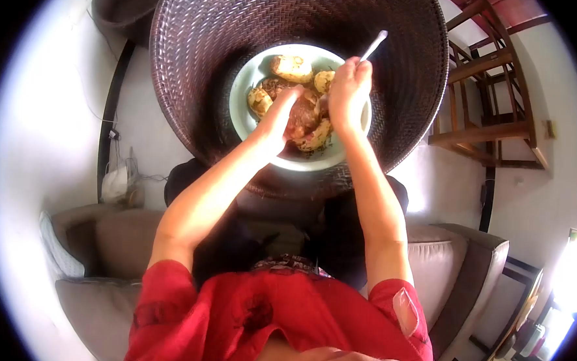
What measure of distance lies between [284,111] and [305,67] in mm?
172

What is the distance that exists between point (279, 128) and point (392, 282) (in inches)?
11.58

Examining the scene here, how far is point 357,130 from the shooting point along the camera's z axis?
291 mm

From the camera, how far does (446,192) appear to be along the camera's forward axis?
93.1 cm

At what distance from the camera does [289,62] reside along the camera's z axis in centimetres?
36.5

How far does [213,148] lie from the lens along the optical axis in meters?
0.419

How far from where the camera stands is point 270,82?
1.350 ft

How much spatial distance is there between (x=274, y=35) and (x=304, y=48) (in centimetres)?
14.8

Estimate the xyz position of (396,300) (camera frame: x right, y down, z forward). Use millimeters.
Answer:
(142, 157, 199)

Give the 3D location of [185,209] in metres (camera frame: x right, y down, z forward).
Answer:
(-0.164, 0.044, 0.286)

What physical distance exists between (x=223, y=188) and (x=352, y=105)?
0.236m

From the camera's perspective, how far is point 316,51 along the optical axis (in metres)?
0.389

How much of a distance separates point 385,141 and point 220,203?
422 millimetres

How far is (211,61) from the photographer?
37.5 cm

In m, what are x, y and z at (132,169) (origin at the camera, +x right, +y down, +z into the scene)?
(-0.750, -0.065, 0.749)

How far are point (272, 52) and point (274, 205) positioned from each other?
1.925 ft

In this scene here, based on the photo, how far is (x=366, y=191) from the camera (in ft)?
1.039

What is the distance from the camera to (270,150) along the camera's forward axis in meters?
0.325
